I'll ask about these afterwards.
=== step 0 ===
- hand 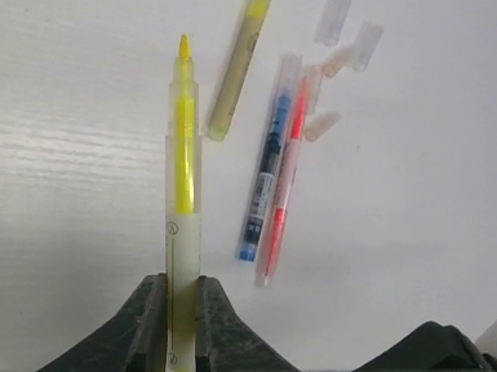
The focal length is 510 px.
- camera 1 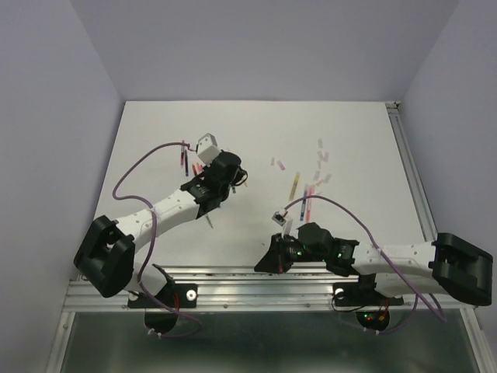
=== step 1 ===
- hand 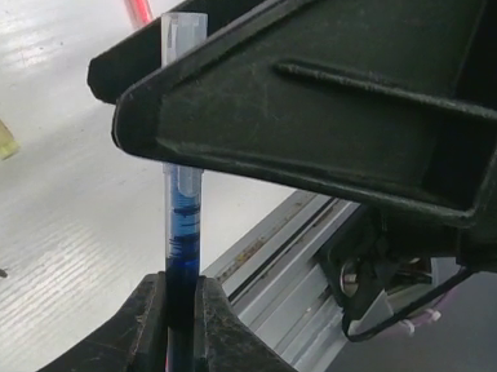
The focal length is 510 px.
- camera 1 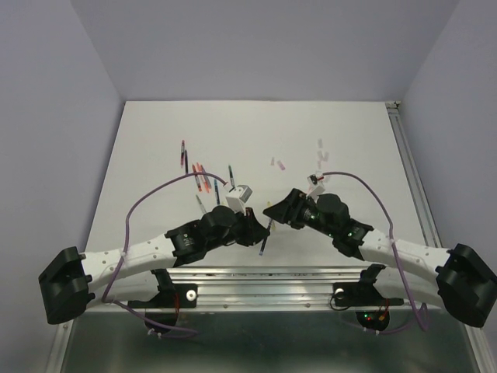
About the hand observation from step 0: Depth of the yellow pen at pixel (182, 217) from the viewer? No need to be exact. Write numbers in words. fourteen centimetres
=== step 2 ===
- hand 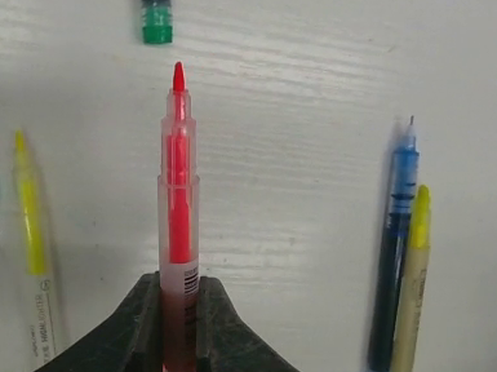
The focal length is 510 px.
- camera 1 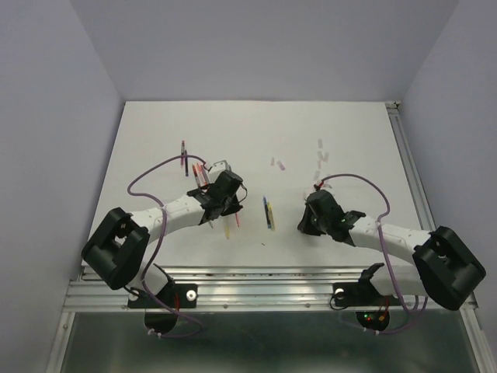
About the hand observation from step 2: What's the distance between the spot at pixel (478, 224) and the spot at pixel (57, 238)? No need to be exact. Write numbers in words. eighteen centimetres
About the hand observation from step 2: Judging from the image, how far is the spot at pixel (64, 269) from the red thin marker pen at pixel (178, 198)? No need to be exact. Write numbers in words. seven centimetres
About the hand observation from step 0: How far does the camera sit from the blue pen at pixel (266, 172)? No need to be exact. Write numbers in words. thirty-three centimetres
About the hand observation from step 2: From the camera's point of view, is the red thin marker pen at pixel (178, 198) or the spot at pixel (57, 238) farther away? the spot at pixel (57, 238)
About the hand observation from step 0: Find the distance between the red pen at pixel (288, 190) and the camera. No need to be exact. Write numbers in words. thirty-four centimetres
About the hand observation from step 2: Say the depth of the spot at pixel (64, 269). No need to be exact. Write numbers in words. seventeen centimetres
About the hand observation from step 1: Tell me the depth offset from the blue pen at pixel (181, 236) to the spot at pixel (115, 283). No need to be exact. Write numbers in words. fourteen centimetres
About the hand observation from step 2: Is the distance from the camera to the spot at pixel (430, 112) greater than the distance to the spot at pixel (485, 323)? no
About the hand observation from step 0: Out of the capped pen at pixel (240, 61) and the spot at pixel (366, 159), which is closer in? the capped pen at pixel (240, 61)
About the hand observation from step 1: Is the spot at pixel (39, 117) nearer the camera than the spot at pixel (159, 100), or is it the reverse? the spot at pixel (159, 100)
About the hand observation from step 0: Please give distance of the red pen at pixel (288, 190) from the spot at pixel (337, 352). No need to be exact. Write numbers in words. fourteen centimetres
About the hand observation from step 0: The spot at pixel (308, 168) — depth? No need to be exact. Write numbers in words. thirty-six centimetres
